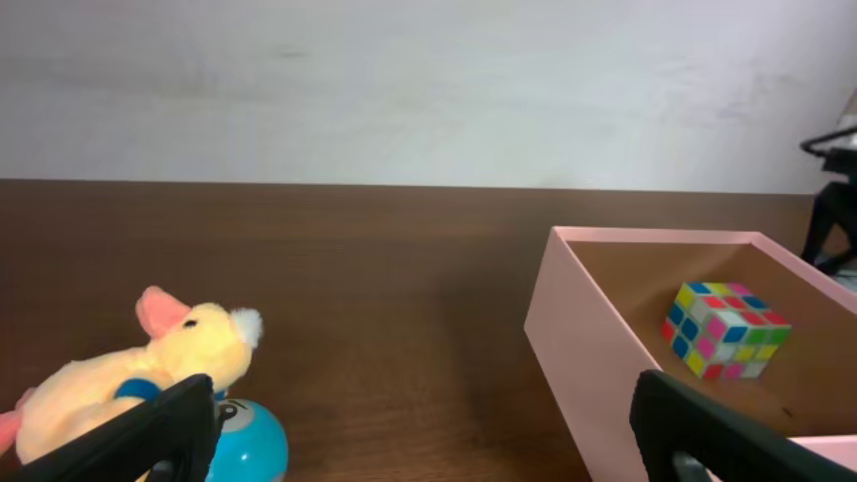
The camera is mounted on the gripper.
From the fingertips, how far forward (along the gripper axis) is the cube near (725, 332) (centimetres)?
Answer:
19.5 cm.
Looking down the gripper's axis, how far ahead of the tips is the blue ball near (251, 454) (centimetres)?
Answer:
7.1 cm.
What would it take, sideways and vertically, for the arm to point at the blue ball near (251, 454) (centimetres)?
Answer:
Left: 8.6 cm, then down: 11.2 cm.
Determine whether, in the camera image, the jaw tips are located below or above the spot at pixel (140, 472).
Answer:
Above.
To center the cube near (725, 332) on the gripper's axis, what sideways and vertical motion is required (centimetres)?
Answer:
Right: 22.6 cm, then down: 13.5 cm.
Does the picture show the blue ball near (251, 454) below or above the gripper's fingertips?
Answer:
Below.
